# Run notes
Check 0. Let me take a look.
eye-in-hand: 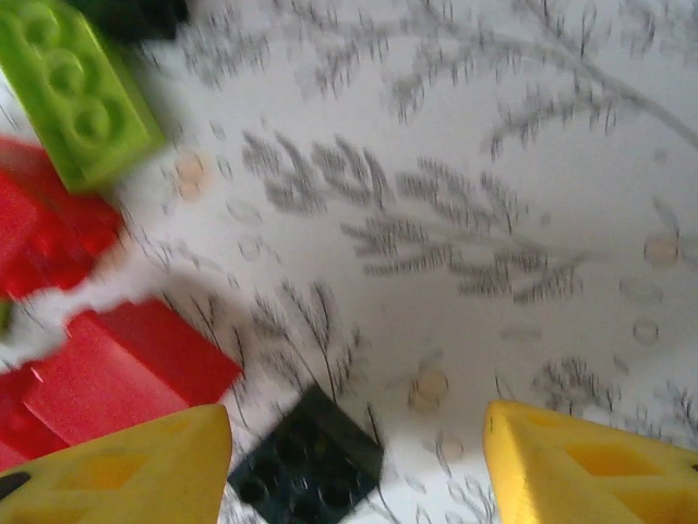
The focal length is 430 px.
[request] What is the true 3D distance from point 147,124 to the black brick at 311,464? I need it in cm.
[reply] 11 cm
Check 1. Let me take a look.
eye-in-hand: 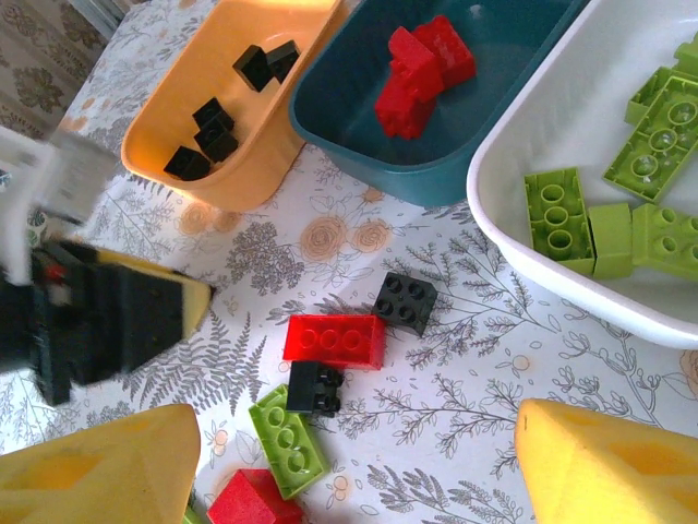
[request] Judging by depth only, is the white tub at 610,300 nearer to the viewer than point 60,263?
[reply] yes
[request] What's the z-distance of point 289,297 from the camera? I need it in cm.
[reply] 33 cm
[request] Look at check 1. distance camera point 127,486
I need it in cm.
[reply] 7 cm
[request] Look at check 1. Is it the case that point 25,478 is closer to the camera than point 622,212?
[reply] yes
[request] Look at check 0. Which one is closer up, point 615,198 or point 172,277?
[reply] point 615,198
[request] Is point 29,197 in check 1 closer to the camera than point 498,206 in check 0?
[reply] no
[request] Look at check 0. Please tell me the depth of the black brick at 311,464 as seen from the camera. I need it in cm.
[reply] 11 cm
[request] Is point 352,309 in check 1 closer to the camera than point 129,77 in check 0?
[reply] no
